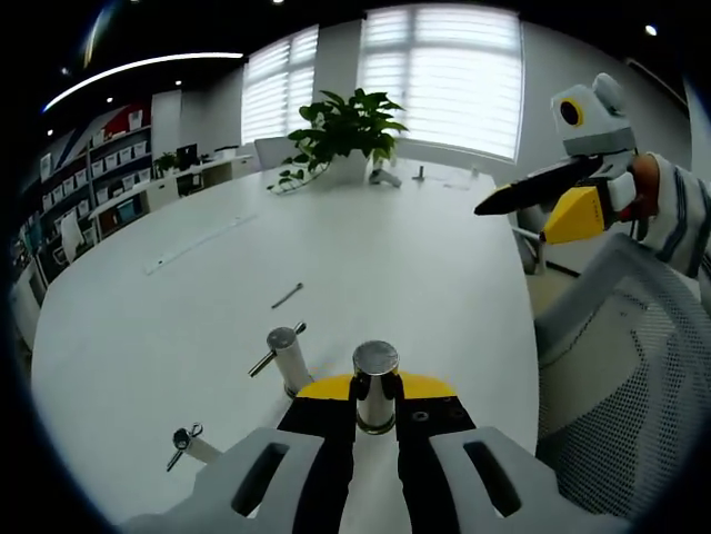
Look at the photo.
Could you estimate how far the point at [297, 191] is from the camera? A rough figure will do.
69 cm
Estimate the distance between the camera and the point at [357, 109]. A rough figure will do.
70 cm
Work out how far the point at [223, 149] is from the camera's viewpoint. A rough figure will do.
279 cm
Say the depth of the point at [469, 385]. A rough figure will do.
18 cm
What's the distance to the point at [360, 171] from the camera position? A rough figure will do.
80 cm
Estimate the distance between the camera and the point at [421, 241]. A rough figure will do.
41 cm
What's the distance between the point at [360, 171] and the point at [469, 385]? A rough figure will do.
79 cm
